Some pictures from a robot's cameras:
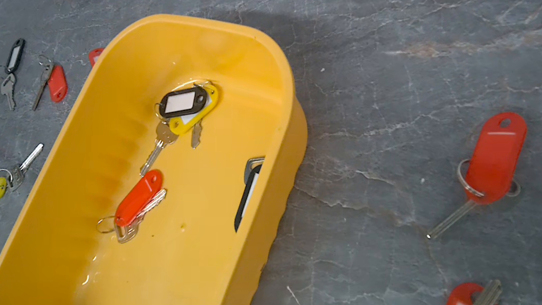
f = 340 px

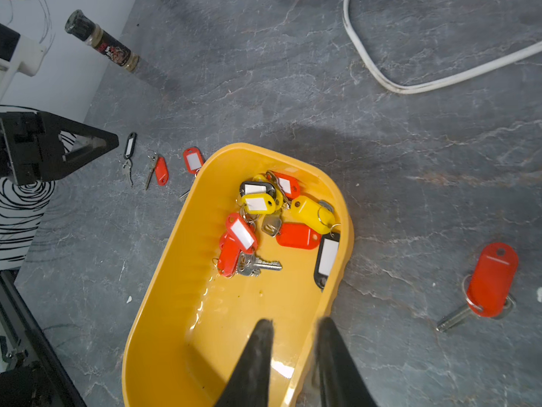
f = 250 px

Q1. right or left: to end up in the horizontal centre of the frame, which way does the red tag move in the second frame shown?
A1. Left.

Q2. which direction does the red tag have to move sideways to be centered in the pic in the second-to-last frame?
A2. Left.

